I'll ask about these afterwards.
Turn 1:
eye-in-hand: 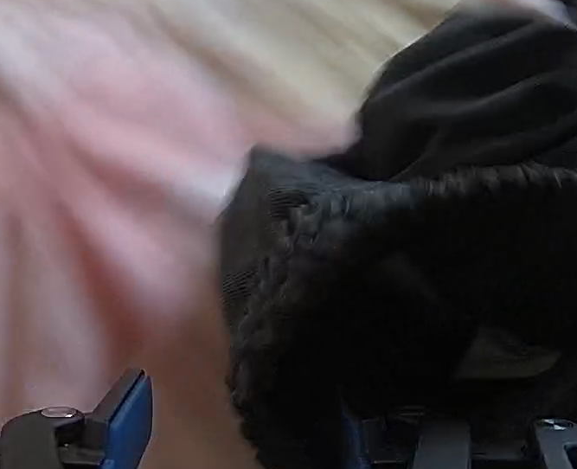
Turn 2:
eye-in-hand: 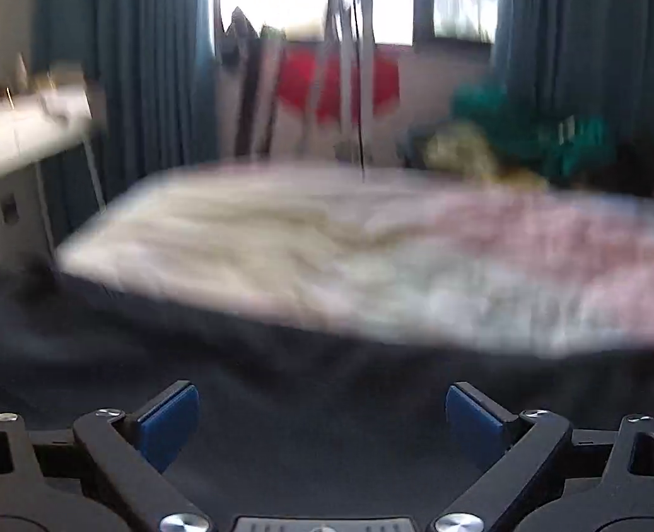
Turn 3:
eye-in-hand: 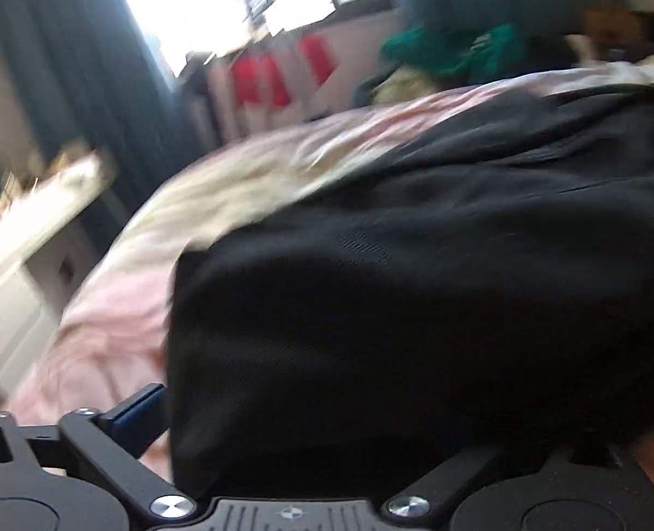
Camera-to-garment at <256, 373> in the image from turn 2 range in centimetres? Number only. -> 27
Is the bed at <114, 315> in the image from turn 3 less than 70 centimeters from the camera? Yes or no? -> yes
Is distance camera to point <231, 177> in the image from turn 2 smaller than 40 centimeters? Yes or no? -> no
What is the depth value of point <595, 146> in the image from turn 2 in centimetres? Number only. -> 127
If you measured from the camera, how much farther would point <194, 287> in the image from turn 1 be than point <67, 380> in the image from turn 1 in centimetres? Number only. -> 4
